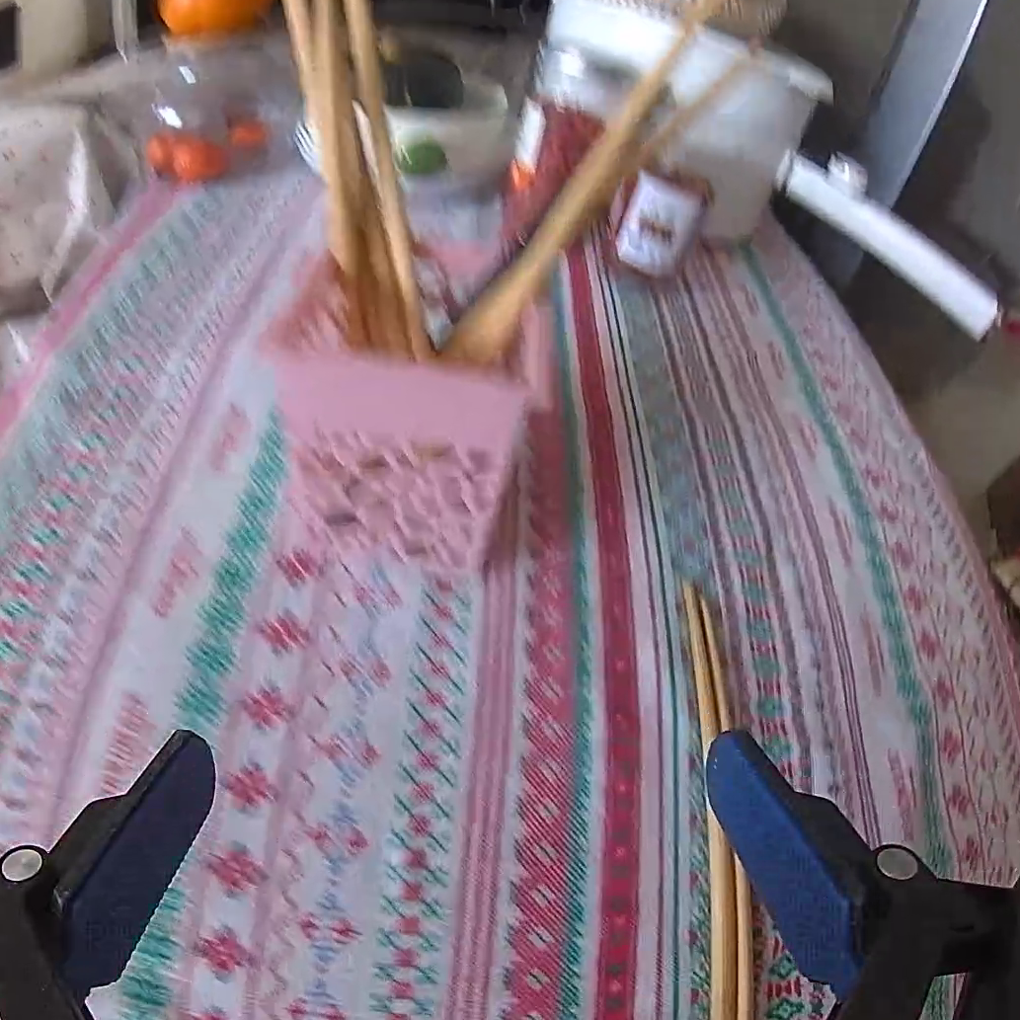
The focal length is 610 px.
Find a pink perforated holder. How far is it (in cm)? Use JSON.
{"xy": [401, 451], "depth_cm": 17.7}
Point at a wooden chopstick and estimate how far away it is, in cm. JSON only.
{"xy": [724, 982], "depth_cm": 15.5}
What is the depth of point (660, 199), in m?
0.299
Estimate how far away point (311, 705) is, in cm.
20.0
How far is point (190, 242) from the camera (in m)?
0.328
